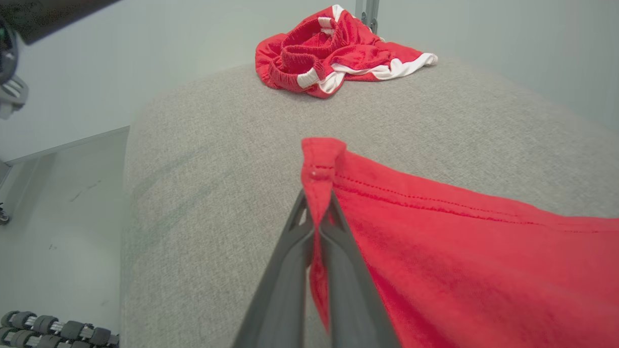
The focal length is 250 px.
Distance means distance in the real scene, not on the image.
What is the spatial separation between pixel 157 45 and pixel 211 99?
52.8 cm

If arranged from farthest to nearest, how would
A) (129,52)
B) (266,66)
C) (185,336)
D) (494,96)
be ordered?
(129,52) → (266,66) → (494,96) → (185,336)

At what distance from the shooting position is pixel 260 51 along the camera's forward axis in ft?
1.143

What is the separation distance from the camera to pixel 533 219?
0.527 ft

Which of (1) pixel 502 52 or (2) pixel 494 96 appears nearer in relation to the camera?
(2) pixel 494 96

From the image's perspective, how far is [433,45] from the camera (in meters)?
0.724

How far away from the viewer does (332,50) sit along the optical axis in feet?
1.025

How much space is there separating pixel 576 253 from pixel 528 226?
2.7cm

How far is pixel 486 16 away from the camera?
22.62 inches

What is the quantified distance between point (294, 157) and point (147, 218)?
0.137m

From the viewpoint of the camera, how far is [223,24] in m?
0.701

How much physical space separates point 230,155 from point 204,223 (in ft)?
0.238

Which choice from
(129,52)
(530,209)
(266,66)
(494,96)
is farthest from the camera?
(129,52)

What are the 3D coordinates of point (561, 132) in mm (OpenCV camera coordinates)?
(242, -40, 232)

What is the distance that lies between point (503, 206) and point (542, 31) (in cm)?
56.0

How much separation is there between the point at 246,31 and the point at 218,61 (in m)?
0.123

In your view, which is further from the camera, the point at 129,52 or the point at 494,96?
the point at 129,52

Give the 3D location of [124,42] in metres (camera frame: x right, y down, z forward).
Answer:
(-0.487, -0.349, 0.635)

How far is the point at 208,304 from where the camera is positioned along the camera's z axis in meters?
0.154

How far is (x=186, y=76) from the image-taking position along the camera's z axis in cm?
74.7

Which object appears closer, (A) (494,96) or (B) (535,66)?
(A) (494,96)

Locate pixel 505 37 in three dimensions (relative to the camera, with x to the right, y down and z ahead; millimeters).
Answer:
(445, -311, 551)

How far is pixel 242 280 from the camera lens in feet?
0.524
